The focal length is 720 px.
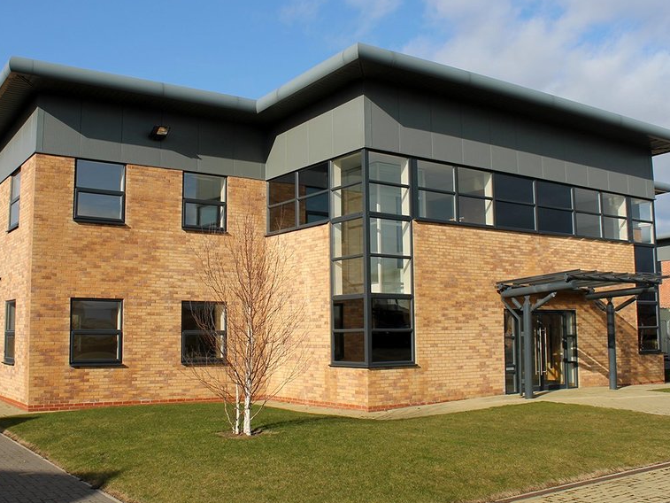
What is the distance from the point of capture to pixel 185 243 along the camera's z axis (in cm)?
1773

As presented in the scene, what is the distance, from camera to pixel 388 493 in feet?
25.5

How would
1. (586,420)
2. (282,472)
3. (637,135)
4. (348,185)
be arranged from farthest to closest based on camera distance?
1. (637,135)
2. (348,185)
3. (586,420)
4. (282,472)

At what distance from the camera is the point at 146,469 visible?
8.97 m

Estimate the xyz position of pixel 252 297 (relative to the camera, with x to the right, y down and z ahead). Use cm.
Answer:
(-135, 74, 1169)

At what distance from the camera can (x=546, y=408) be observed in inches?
579

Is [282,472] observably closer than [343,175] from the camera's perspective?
Yes

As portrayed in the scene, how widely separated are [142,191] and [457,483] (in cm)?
1150

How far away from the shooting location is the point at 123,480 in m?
8.55

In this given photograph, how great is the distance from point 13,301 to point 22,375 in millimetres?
2344

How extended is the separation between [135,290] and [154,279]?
0.55 m

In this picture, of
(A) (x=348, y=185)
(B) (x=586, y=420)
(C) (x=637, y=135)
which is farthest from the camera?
(C) (x=637, y=135)

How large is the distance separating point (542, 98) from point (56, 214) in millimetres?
11941

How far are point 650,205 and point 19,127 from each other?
1814 cm

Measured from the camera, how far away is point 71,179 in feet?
53.5

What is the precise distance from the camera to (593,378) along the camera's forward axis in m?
19.8

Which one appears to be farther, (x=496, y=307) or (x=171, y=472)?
(x=496, y=307)

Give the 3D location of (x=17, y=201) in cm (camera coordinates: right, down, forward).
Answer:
(-796, -125, 1767)

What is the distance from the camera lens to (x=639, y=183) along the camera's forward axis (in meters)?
21.9

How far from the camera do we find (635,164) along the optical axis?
71.8ft

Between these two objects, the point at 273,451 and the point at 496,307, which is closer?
the point at 273,451

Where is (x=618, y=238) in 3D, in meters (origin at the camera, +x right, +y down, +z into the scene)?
(8.25, -0.38, 21.22)

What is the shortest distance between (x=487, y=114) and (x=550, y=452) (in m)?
10.2
